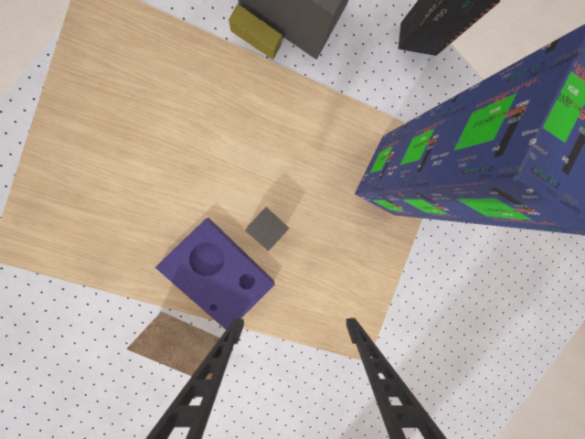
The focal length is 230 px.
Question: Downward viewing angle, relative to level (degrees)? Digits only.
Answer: 81

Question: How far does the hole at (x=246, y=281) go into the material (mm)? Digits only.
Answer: 9

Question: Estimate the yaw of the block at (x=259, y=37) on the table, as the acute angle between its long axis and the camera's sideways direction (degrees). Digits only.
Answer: 30

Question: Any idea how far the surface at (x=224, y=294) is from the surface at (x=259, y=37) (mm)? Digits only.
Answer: 280

